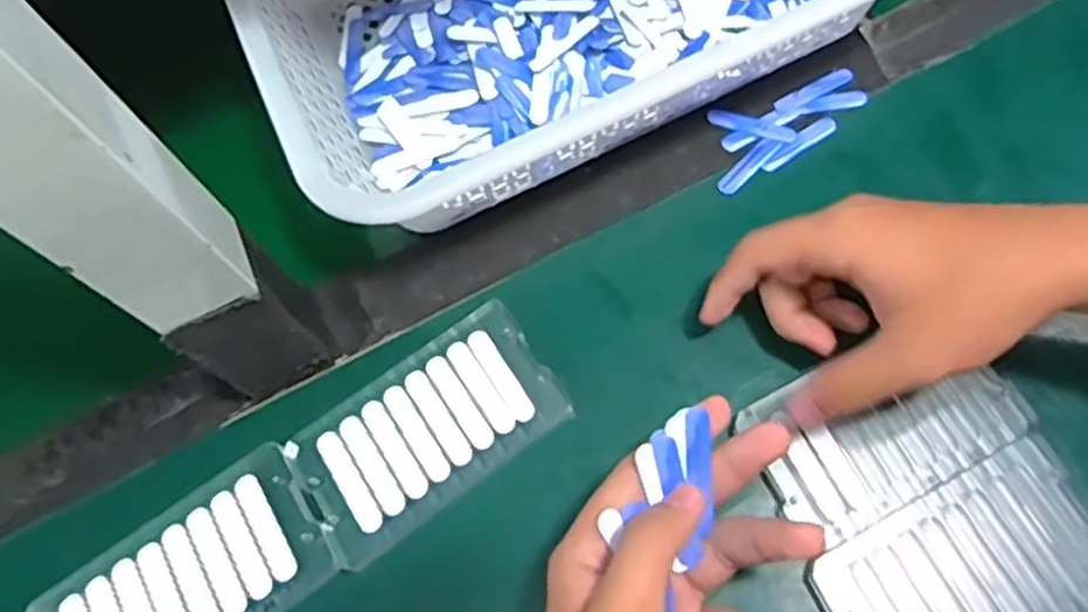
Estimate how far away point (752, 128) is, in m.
0.466
